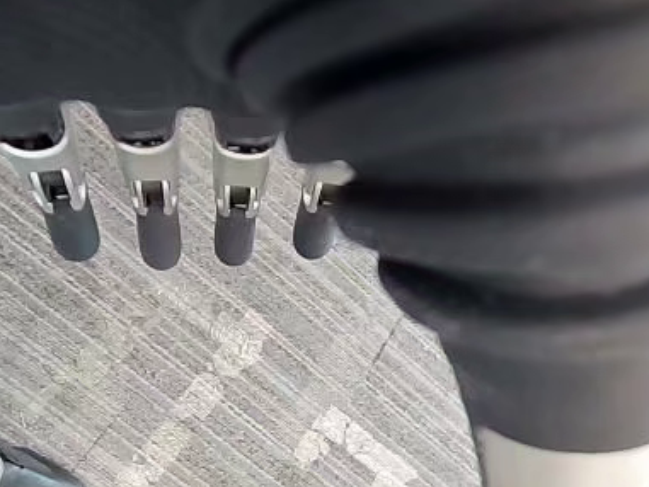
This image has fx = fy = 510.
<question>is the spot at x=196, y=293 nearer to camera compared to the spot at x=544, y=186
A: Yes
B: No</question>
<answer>B</answer>
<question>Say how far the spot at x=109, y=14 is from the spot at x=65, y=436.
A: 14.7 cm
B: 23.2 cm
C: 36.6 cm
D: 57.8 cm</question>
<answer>D</answer>
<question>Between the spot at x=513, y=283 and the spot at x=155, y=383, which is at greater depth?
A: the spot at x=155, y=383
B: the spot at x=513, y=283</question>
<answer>A</answer>
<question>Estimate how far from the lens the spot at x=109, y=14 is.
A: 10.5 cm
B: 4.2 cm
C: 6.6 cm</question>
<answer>C</answer>
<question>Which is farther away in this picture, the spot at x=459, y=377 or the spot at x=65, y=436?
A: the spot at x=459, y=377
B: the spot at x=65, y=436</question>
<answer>B</answer>
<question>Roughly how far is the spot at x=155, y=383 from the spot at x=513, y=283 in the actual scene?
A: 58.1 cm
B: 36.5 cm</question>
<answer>A</answer>
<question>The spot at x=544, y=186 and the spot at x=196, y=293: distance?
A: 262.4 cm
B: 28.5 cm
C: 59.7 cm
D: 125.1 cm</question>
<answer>C</answer>
